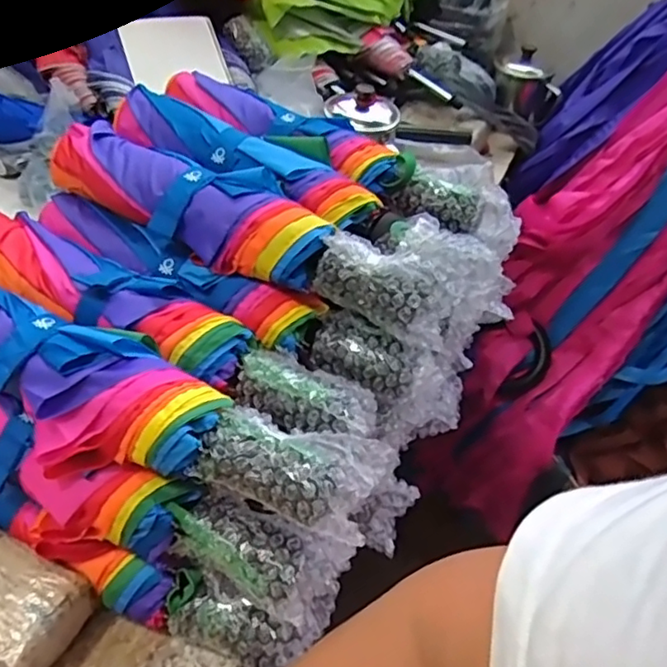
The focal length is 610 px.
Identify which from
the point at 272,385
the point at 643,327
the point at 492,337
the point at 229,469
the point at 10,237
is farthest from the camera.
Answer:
the point at 492,337

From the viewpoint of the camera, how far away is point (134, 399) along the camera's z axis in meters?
0.326

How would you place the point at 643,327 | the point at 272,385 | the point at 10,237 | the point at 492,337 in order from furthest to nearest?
the point at 492,337 > the point at 643,327 > the point at 10,237 > the point at 272,385

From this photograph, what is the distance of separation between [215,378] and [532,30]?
0.955m

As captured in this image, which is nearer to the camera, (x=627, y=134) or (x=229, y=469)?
(x=229, y=469)

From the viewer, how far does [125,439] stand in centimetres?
32.9

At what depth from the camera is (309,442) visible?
1.043ft

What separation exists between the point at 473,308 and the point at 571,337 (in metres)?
0.555

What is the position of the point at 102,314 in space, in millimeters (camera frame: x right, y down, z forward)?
(-144, -12, 382)

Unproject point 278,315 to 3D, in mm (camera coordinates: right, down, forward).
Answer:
(-36, -12, 398)

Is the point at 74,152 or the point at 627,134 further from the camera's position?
the point at 627,134

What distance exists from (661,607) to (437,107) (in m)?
0.812

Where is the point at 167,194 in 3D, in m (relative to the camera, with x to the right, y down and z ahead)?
(-0.112, -0.094, 0.413)

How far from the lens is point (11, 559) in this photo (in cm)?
35.7

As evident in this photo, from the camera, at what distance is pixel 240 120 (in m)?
0.508

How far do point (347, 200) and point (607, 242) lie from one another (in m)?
0.551

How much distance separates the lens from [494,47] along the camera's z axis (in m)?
1.004

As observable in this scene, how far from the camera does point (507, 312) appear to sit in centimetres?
58.5

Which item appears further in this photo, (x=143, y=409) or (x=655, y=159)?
(x=655, y=159)

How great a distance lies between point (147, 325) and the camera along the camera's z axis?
37.1 centimetres

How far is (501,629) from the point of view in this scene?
21.3 centimetres

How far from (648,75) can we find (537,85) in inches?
5.99

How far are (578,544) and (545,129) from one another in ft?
2.879
